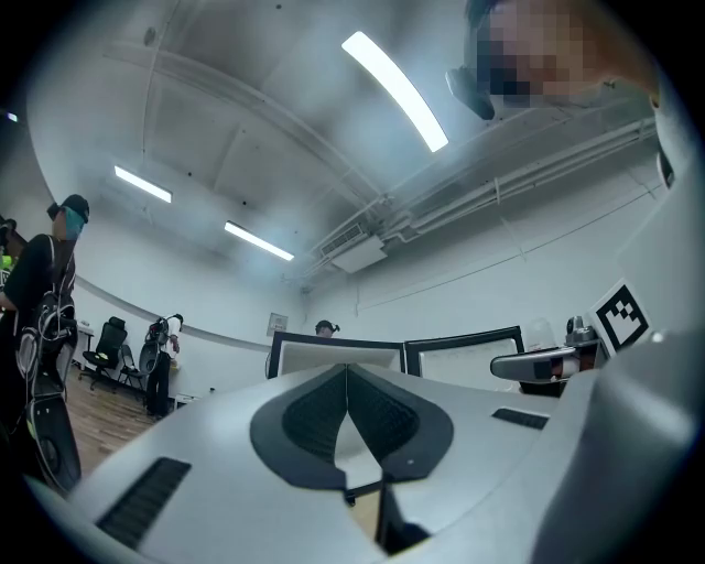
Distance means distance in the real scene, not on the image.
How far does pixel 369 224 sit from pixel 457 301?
1.811 metres

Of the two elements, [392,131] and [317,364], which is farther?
[392,131]

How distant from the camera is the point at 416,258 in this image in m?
2.665

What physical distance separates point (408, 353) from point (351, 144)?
7.922 ft

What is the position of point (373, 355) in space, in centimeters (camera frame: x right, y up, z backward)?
(7.6, -24.7, -52.9)

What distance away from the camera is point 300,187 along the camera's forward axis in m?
2.318

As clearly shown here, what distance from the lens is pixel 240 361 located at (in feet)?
9.534

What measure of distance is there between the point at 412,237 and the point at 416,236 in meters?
0.067

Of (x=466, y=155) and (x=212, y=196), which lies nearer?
(x=466, y=155)

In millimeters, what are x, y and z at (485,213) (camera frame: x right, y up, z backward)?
(1982, 1022, -1969)

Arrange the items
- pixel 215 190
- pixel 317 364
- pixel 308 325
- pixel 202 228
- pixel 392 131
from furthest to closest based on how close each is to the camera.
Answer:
pixel 308 325 → pixel 202 228 → pixel 215 190 → pixel 392 131 → pixel 317 364

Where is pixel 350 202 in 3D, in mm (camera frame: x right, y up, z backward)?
(-9, 1234, -2415)

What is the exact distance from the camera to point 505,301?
1.566 meters

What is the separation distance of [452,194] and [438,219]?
0.824 m

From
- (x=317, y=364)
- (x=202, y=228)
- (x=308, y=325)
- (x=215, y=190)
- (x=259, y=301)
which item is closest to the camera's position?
(x=317, y=364)

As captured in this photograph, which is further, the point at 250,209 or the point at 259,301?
the point at 259,301

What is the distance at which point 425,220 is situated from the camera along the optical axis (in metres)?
1.983

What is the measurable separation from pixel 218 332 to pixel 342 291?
275.7 cm

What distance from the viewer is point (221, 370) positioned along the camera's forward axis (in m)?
2.566

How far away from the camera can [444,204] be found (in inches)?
72.14

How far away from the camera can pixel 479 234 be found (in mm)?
1982

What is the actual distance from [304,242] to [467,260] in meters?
2.989

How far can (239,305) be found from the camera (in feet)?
10.585
